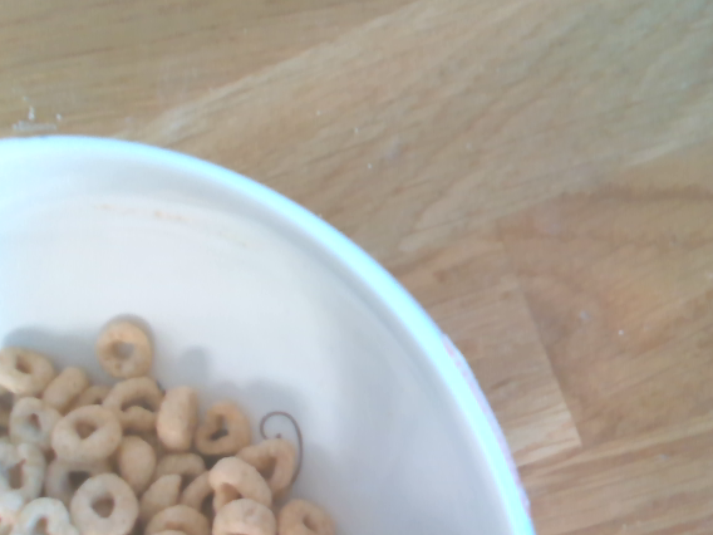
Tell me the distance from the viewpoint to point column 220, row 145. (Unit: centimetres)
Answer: Somewhere near 17.2 cm.
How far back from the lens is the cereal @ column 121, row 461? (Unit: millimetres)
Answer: It's roughly 154 mm from the lens.
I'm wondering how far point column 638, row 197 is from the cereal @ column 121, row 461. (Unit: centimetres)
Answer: ~11.6 cm
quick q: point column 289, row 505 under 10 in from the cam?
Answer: yes
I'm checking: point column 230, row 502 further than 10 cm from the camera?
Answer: yes
